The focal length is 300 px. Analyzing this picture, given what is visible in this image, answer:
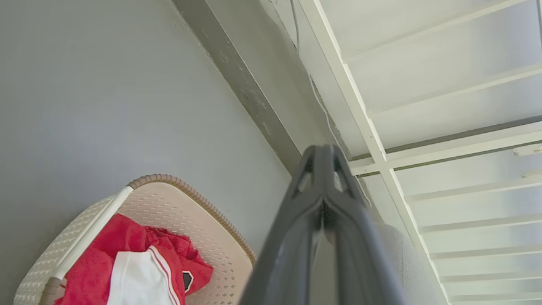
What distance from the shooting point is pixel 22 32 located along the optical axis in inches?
17.82

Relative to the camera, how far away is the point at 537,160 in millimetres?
856

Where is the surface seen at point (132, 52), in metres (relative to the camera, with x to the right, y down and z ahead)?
(-0.263, -0.192, 0.595)

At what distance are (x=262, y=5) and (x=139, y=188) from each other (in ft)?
2.29

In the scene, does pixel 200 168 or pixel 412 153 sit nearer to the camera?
pixel 200 168

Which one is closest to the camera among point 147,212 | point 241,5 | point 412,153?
point 147,212

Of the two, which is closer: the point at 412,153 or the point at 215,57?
the point at 215,57

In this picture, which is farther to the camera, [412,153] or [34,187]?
[412,153]

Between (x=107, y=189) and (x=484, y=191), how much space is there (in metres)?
1.08

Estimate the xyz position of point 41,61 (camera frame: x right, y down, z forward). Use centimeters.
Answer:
(-33.6, -13.4, 46.6)

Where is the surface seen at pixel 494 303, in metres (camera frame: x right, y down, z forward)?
(1.022, 0.702, 1.256)

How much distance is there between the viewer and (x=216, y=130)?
737mm

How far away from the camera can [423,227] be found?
117.1 centimetres

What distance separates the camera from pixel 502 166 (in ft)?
3.17

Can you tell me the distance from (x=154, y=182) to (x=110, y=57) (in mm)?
284

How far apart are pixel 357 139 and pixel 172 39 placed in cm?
80.3

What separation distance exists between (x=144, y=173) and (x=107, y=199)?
0.21 meters

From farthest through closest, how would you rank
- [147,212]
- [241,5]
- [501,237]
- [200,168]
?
[501,237] → [241,5] → [200,168] → [147,212]

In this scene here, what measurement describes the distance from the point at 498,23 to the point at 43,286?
111.2 centimetres

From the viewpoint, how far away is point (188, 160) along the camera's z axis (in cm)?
64.8

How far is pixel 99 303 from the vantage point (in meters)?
0.40

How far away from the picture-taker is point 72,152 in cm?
47.6

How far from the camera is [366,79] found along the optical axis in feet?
3.44
